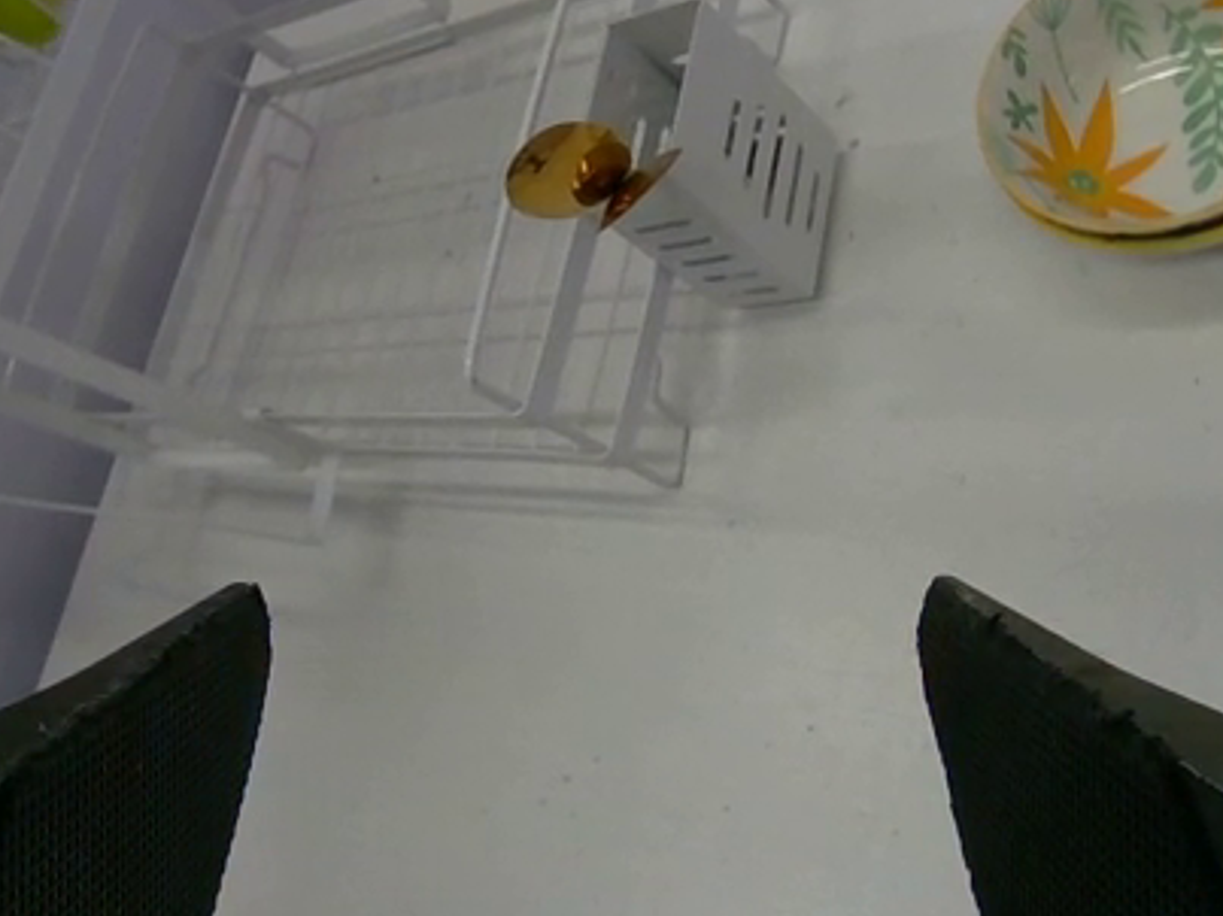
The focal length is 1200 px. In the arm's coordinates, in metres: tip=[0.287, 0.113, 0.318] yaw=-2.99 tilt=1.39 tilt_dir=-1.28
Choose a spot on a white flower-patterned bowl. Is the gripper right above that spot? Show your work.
White flower-patterned bowl: at (1185, 62)
Where the gripper would land: (1217, 842)
Error right in the picture ≈ 0.054 m, ignoring height (the point only appears left of the landing spot because of the viewpoint)
Error up in the picture ≈ 0.268 m
Picture right, in the arm's axes = (cos(yaw), sin(yaw)) = (cos(-2.99), sin(-2.99)) = (-0.989, -0.151)
Picture up, in the arm's axes = (-sin(yaw), cos(yaw)) = (0.151, -0.989)
Move = error right * picture right + error up * picture up = 0.054 * (-0.989, -0.151) + 0.268 * (0.151, -0.989) = (-0.013, -0.273) m
New position = tip + move = (0.287, 0.113) + (-0.013, -0.273) = (0.274, -0.160) m
Distance to move = sqrt((-0.013)^2 + (-0.273)^2) = 0.273 m
Lined up (within 0.02 m)? 0.273 >= 0.02, so no
